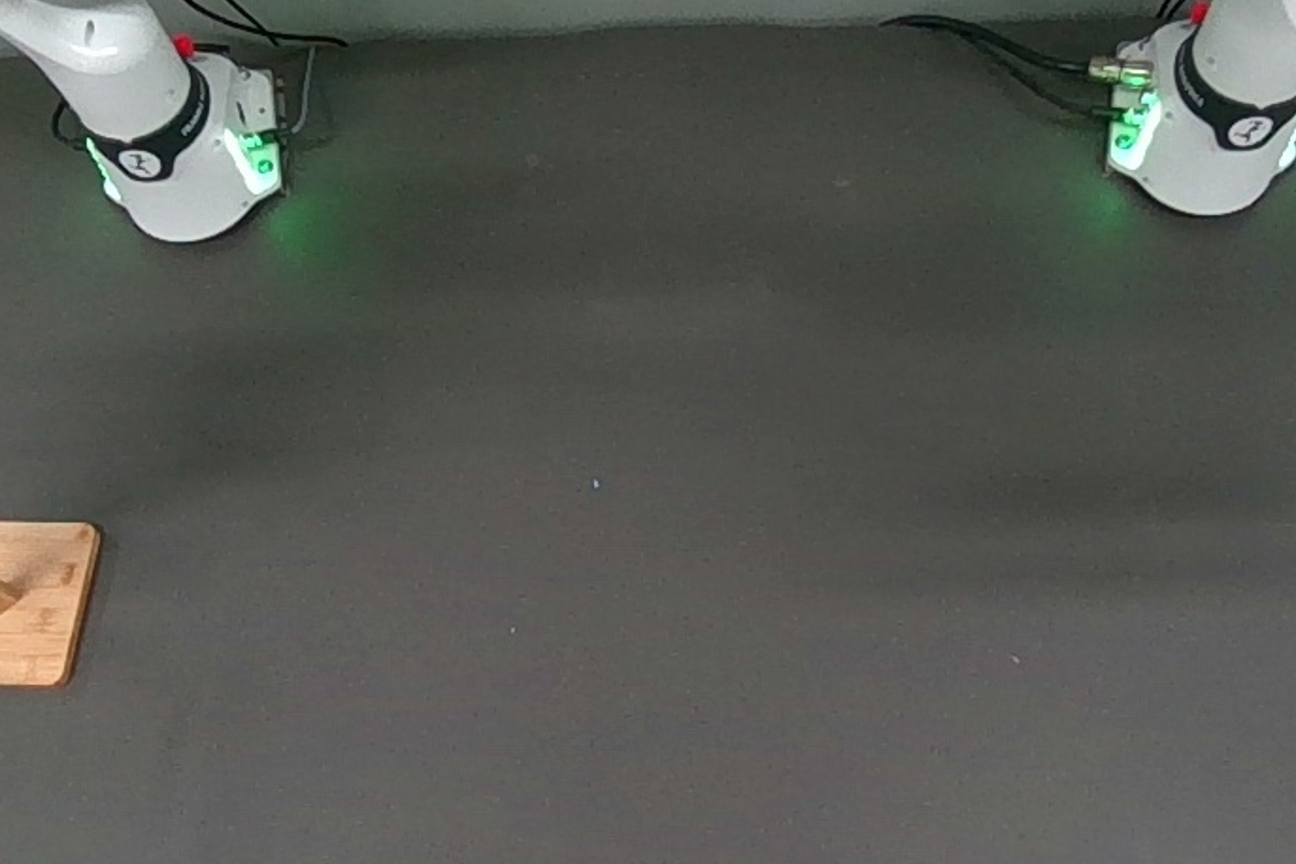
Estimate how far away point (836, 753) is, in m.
1.054
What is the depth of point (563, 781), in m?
1.057
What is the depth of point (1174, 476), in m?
1.128
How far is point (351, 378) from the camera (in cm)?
120.1
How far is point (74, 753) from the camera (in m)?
1.078
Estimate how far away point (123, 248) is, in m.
1.268
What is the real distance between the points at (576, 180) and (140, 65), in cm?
41.4
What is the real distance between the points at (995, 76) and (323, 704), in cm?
93.7
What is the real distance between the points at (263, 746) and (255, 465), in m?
0.277
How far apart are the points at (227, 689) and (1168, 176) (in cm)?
101.7
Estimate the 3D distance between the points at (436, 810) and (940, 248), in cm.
73.2
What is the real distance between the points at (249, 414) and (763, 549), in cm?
51.5
